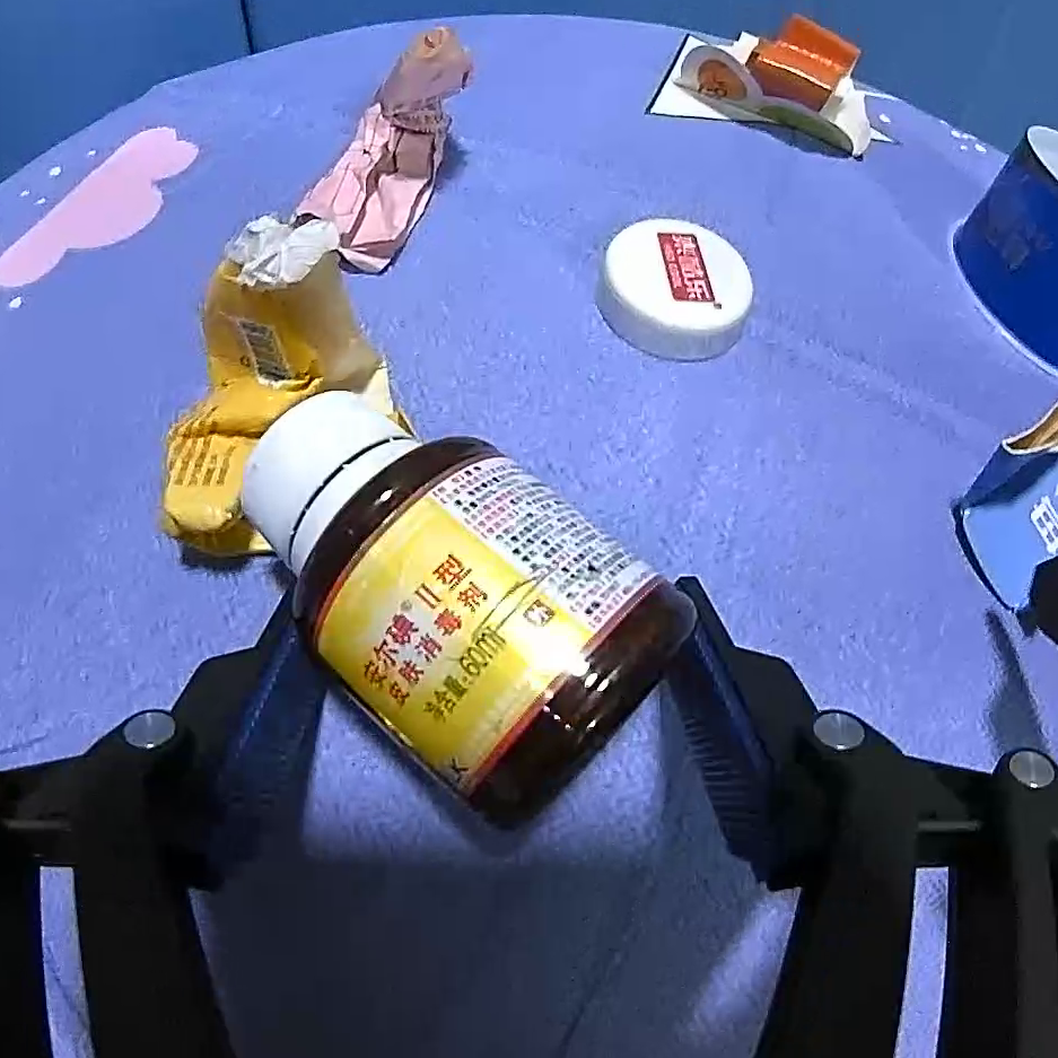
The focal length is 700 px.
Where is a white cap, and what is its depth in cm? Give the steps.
Location: (680, 294)
Edge pixels: (602, 265), (746, 313)
Span in the image = sqrt((746 - 602)^2 + (313 - 265)^2) = 152 px
Physical span ≈ 3.7 cm
Depth = focal length * physical span / span in the image = 700 * 3.7 / 152 = 17.0 cm
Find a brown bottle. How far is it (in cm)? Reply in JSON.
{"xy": [498, 635], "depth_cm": 7.9}
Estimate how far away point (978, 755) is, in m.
0.108
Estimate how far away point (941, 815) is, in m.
0.060
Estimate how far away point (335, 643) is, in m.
0.088
